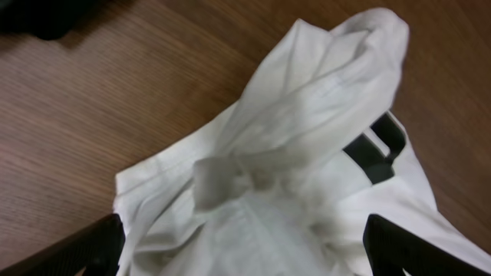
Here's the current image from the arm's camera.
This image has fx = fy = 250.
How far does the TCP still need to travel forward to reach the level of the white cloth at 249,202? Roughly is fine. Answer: 7 cm
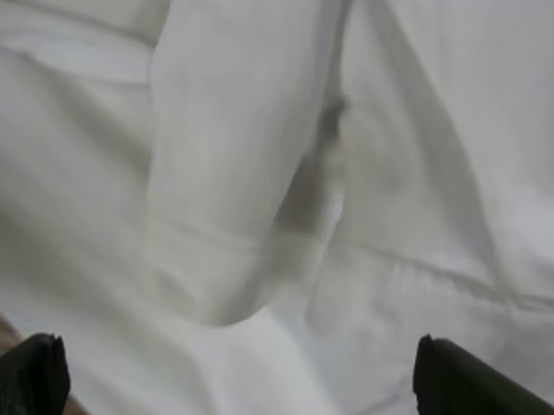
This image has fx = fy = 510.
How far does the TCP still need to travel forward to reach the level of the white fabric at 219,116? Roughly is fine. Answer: 8 cm
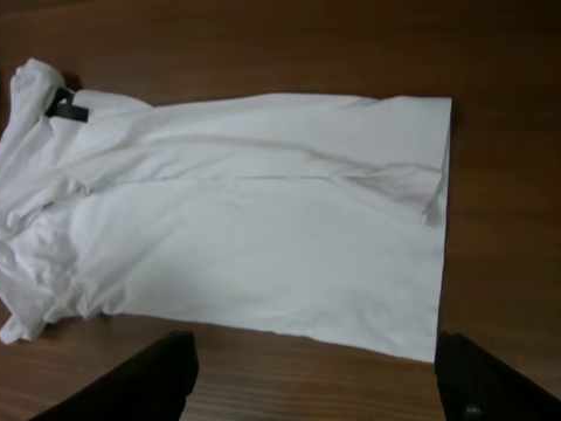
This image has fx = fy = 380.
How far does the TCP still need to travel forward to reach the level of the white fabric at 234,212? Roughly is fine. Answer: 37 cm
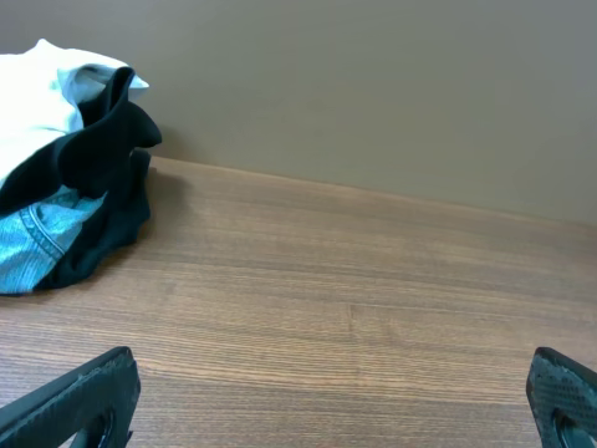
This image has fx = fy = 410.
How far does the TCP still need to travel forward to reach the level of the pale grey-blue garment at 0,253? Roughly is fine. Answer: 19 cm
